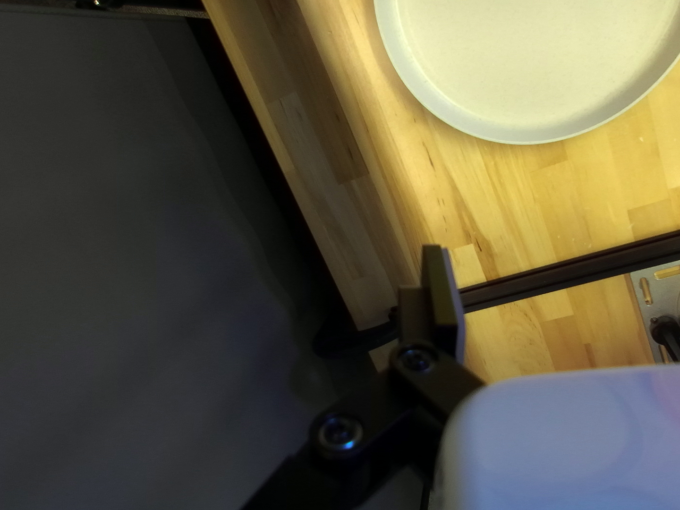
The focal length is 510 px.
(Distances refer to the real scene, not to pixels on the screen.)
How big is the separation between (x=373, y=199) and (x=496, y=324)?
0.181 m

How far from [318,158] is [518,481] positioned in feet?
1.480

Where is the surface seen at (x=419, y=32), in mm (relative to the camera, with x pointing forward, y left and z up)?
(421, -68, 187)

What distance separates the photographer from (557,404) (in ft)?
0.229

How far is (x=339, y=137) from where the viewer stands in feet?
1.574

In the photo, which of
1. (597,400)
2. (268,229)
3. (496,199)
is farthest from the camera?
(268,229)

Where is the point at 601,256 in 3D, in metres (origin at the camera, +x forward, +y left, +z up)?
(0.447, -0.244, -0.001)

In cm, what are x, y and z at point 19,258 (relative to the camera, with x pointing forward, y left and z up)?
(36.6, 21.9, -0.2)

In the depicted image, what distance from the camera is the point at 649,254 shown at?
427 millimetres

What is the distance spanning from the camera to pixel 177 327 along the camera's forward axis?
47.2cm

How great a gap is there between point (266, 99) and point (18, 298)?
26.3 cm

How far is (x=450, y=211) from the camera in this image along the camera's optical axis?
0.476m

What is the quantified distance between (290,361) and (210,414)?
0.153m

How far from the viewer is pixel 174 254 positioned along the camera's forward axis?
0.499 m

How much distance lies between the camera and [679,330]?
45.1 cm

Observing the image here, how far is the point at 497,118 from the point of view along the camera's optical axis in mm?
430

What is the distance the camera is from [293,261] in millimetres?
693

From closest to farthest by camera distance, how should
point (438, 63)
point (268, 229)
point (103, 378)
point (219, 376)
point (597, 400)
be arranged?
point (597, 400) → point (103, 378) → point (438, 63) → point (219, 376) → point (268, 229)

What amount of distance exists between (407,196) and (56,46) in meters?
0.329

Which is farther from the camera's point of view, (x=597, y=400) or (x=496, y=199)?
(x=496, y=199)

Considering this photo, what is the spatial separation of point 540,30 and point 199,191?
14.70 inches

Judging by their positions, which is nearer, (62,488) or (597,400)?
(597,400)
